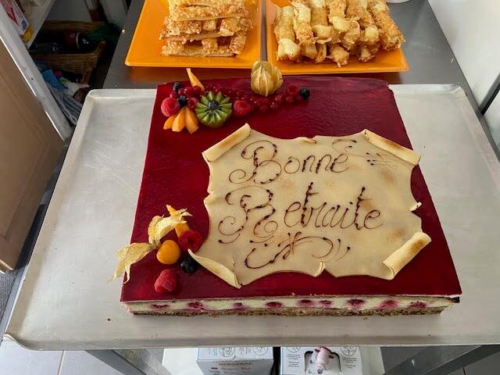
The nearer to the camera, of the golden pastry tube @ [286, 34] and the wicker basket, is the golden pastry tube.
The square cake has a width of 0.388 meters.
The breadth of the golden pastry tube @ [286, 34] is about 0.034 meters.
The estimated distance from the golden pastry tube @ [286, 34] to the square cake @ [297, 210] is 0.412 meters.
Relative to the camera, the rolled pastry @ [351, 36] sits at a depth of 1.162 meters.
